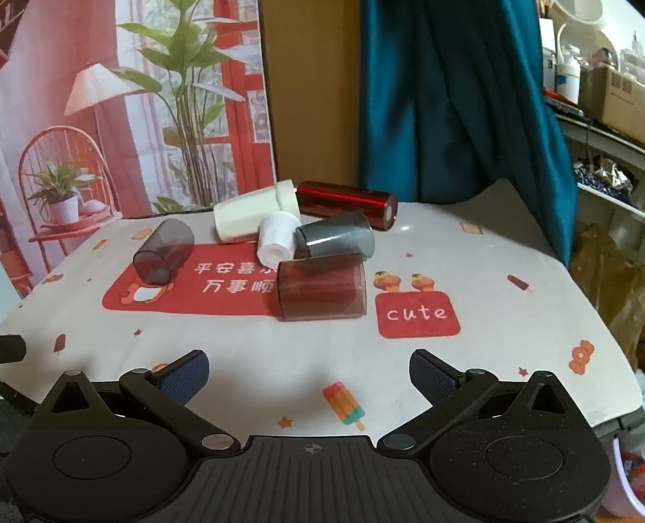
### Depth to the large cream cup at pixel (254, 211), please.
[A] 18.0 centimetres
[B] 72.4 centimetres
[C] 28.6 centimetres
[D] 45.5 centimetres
D

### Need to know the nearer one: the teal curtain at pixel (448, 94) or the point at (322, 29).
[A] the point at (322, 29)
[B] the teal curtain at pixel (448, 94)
B

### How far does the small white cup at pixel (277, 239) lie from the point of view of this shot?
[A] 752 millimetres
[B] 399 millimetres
B

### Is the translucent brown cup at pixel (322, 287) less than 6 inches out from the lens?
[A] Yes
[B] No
B

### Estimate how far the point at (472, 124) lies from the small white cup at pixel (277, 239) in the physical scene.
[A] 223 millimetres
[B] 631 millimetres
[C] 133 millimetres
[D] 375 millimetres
D

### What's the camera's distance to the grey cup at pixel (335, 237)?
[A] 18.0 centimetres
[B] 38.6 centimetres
B

